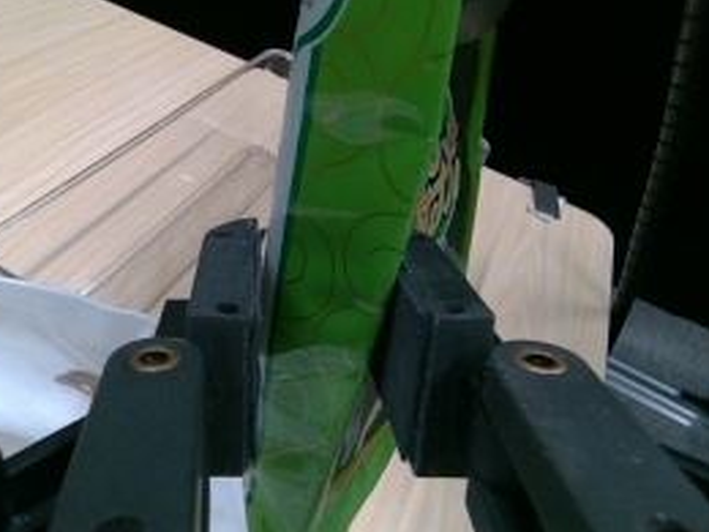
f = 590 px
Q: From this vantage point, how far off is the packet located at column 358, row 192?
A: 0.085 m from the camera.
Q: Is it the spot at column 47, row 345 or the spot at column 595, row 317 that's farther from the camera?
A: It's the spot at column 595, row 317.
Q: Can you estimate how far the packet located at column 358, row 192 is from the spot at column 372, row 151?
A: Around 0.006 m.
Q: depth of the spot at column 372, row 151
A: The spot at column 372, row 151 sits about 0.083 m away.
